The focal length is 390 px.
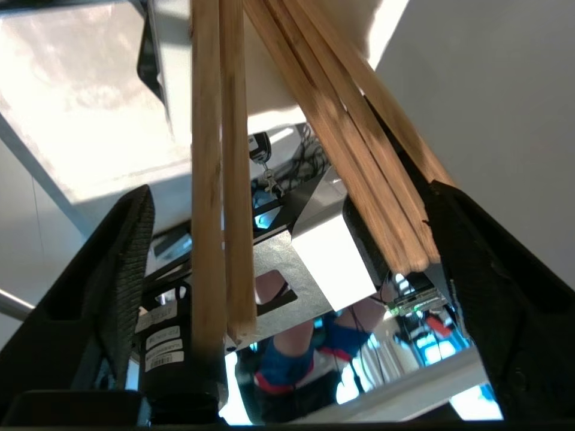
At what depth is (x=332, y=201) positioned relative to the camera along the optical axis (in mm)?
349

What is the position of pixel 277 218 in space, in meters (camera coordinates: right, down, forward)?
(-0.011, 0.003, 0.361)

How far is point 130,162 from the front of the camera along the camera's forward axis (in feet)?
3.40

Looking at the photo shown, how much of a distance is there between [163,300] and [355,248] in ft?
0.64

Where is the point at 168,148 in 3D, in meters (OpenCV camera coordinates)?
(-0.329, -0.184, 1.050)

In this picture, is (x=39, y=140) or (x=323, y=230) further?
(x=39, y=140)

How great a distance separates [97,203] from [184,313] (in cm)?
89.6

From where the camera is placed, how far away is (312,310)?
431 millimetres

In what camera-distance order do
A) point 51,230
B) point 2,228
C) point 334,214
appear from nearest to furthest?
point 334,214 → point 2,228 → point 51,230

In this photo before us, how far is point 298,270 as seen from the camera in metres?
0.38

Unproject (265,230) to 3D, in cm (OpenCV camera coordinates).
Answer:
(-2.1, 1.4, 35.5)

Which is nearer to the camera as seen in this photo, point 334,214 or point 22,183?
point 334,214

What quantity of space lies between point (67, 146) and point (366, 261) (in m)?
0.81

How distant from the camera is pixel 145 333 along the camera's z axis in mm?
373

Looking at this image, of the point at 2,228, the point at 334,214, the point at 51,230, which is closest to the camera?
the point at 334,214

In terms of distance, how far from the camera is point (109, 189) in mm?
1092

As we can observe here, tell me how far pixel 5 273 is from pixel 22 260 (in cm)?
7.8

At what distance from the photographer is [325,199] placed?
351mm

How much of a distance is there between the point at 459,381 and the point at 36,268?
947 millimetres

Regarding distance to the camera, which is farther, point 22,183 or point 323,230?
point 22,183

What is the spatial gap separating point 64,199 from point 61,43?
1.637ft

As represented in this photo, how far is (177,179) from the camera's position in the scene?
119.3 centimetres

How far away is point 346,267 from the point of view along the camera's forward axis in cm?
39.1
